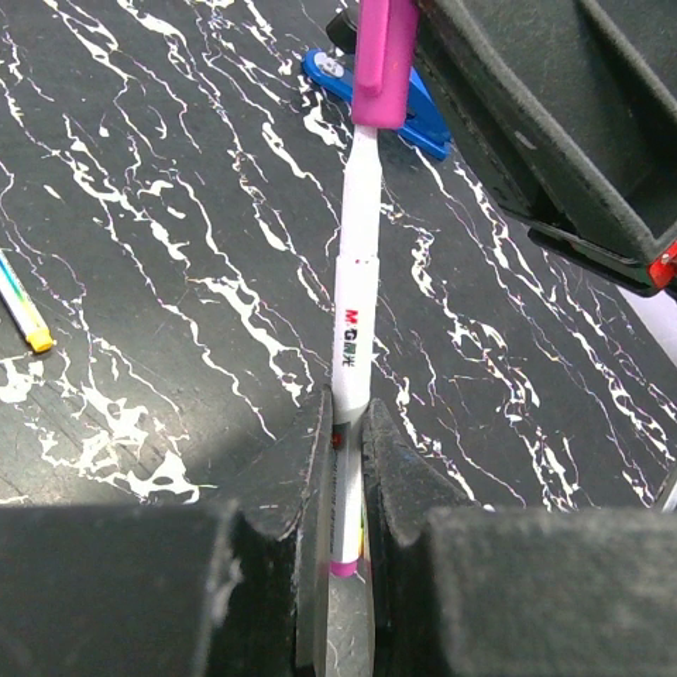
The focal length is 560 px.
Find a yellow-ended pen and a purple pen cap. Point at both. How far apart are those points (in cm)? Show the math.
Yellow-ended pen: pixel (23, 313), depth ≈ 26.6 cm
Purple pen cap: pixel (387, 28), depth ≈ 10.1 cm
Gap across the image ≈ 17.2 cm
Depth gap = 26.6 - 10.1 = 16.5 cm
Straight-line distance = √(gap across the image² + depth gap²) = √(17.2² + 16.5²) = 23.8 cm
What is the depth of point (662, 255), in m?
0.124
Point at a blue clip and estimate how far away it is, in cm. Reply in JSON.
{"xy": [425, 127], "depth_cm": 49.7}
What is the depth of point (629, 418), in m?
0.497
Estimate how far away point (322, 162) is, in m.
0.433
